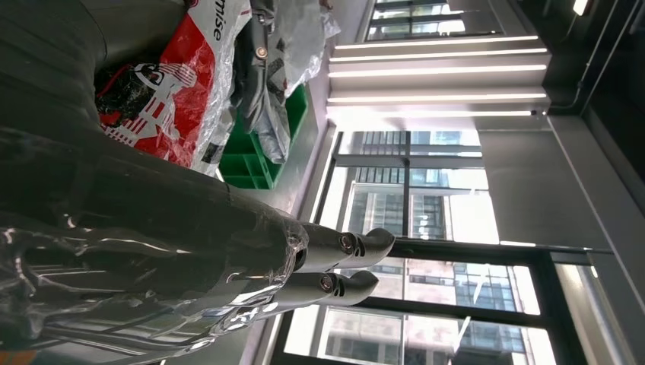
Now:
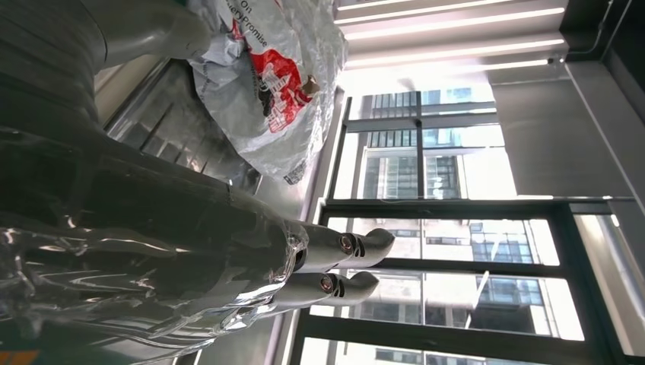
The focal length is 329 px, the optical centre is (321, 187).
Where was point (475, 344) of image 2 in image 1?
out of view
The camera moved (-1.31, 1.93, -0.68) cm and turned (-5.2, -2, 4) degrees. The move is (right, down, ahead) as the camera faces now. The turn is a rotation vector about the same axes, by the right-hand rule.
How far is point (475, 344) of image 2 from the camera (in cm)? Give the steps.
Same point in image 1: out of view, so can't triangulate
Depth ≈ 202.8 cm
